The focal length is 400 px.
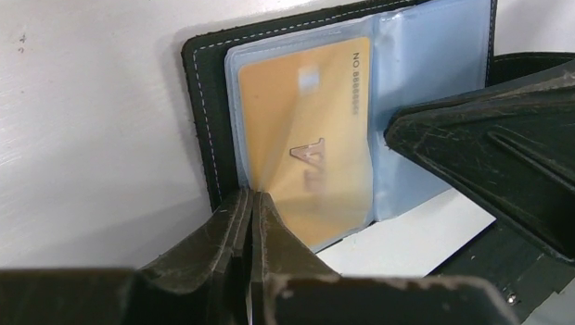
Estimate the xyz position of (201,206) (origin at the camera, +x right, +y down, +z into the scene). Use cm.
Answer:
(-3.1, 1.6, 14.5)

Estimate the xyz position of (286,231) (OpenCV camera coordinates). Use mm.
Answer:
(-1, 17, 100)

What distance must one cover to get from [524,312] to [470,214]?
15.5 centimetres

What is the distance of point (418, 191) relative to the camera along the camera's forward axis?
20.2 centimetres

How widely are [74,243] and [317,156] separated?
90 mm

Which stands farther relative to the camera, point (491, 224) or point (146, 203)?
point (491, 224)

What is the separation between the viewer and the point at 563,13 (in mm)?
237

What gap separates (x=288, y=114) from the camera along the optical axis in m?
0.145

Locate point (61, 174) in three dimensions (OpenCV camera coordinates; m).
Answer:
(-0.067, 0.004, 0.115)

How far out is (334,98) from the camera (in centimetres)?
15.3

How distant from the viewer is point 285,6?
5.45 inches

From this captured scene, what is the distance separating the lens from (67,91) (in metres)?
0.109

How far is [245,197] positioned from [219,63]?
0.044 meters

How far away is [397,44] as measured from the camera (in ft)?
0.534

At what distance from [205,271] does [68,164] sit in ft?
0.221

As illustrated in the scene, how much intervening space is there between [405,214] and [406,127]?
0.075 metres

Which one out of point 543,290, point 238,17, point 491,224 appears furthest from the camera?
point 543,290

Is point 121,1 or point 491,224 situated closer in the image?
point 121,1

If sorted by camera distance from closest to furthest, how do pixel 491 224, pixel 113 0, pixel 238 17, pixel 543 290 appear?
pixel 113 0 < pixel 238 17 < pixel 491 224 < pixel 543 290

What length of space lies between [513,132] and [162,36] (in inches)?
4.80

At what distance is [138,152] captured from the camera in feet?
0.414

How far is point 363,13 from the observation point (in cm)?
15.3

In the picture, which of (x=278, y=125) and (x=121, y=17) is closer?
(x=121, y=17)
